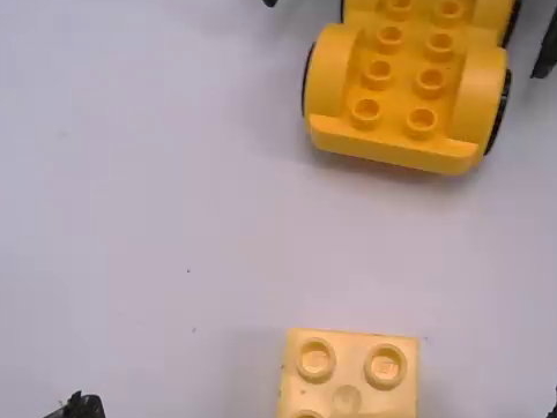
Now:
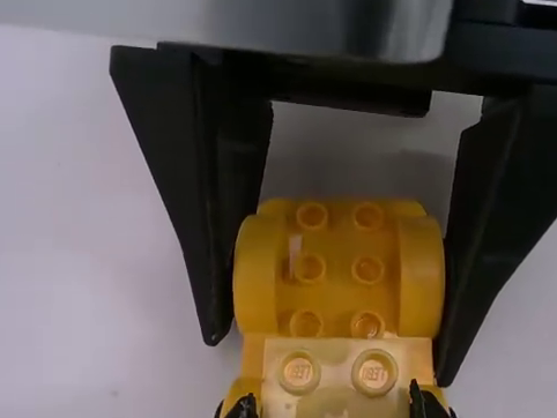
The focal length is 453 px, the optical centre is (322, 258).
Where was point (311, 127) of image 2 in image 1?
out of view
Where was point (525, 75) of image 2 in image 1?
moved
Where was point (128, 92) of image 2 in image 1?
out of view
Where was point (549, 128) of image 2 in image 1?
out of view
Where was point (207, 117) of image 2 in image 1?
out of view
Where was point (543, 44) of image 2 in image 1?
out of view
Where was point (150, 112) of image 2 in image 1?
out of view
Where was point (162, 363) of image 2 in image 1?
[272, 92]
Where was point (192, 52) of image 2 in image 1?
out of view
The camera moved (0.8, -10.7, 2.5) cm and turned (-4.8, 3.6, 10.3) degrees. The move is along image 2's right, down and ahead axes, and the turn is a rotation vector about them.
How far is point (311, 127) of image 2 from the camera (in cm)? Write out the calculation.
In image 1: out of view, so can't triangulate
Depth by eye ≈ 17.1 cm
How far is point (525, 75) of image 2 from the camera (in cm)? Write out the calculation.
In image 1: it moved, so can't triangulate
Depth by eye ≈ 8.4 cm
